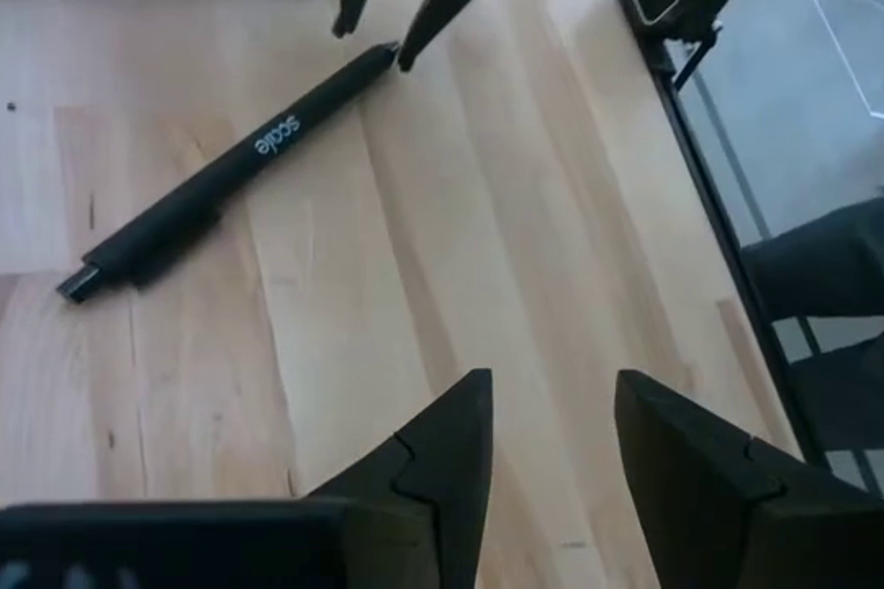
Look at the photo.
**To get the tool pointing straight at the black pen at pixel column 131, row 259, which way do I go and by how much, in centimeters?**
left by 10.7; up by 1.9

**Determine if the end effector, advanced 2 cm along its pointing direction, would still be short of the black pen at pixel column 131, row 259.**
yep

